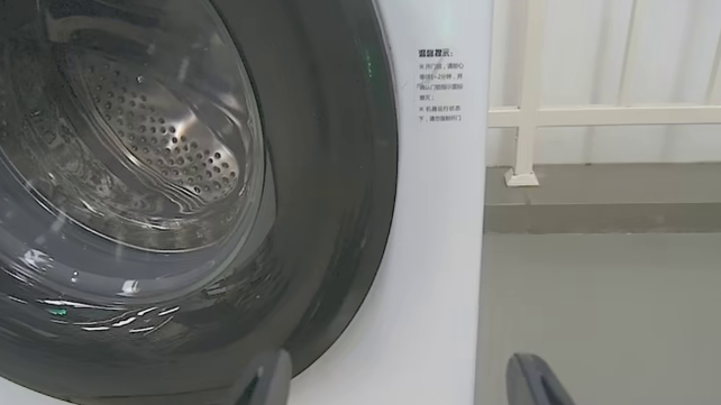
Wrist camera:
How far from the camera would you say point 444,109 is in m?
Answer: 0.380 meters
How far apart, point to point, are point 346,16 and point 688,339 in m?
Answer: 0.809 meters
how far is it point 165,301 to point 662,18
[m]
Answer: 1.128 meters
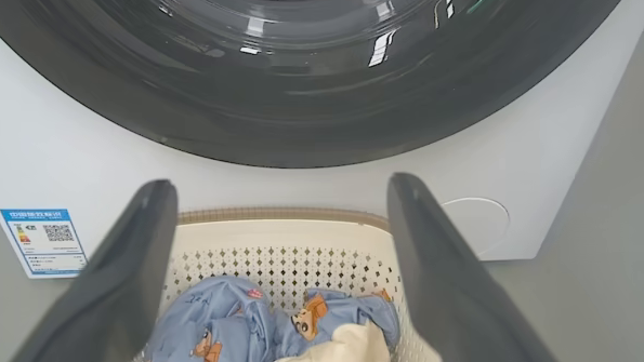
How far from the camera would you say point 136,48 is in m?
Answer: 0.369 meters
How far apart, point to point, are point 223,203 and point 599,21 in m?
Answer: 0.359 meters
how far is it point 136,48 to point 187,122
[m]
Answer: 0.070 meters
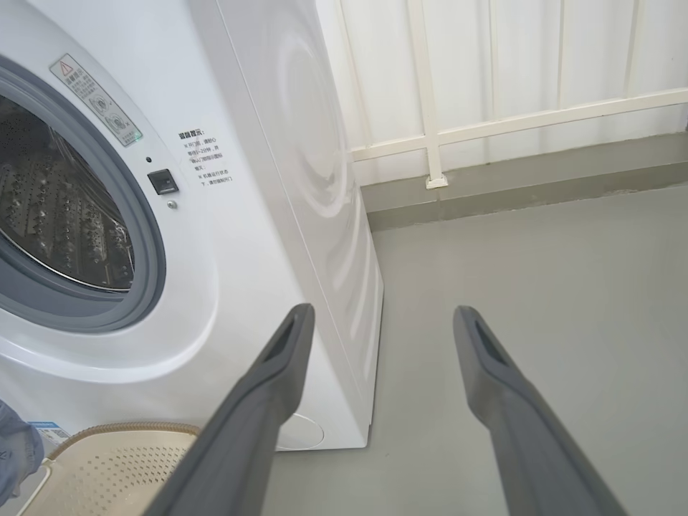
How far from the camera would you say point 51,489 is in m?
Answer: 0.521 meters
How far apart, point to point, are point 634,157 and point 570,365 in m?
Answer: 0.804 meters
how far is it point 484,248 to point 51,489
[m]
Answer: 0.955 meters
